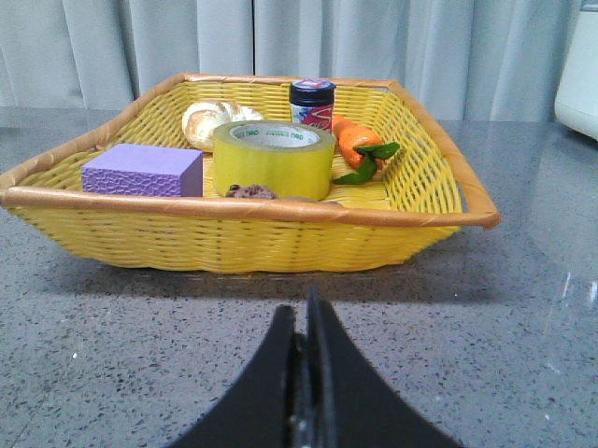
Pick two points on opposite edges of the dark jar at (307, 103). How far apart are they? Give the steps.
True span: about 4.5 cm
Edge pixels: (290, 102), (332, 106)
Apparent span = sqrt((332 - 290)^2 + (106 - 102)^2) = 42 px
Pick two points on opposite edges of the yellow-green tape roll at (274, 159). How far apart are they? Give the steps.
True span: about 10.3 cm
Edge pixels: (213, 156), (332, 162)
Apparent span = sqrt((332 - 213)^2 + (162 - 156)^2) = 119 px
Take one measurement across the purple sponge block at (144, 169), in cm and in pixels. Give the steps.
True span: about 7.6 cm
Edge pixels: (82, 168), (202, 171)
Apparent span = sqrt((202 - 82)^2 + (171 - 168)^2) = 120 px
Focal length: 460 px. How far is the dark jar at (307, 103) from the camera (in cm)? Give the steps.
Distance = focal length * true span / apparent span = 460 * 4.5 / 42 = 49.3 cm
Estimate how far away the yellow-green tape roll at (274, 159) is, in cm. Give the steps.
Distance = focal length * true span / apparent span = 460 * 10.3 / 119 = 39.8 cm
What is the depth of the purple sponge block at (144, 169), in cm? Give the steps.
Distance = focal length * true span / apparent span = 460 * 7.6 / 120 = 29.1 cm
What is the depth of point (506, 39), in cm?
69.4
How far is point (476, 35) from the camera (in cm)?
69.7
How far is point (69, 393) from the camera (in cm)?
21.3
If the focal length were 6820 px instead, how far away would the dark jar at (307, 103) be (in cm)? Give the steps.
Distance = focal length * true span / apparent span = 6820 * 4.5 / 42 = 730.7 cm
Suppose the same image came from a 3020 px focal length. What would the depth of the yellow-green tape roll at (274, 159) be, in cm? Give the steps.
Distance = focal length * true span / apparent span = 3020 * 10.3 / 119 = 261.4 cm
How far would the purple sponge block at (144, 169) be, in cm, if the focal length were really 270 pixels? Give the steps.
Distance = focal length * true span / apparent span = 270 * 7.6 / 120 = 17.1 cm
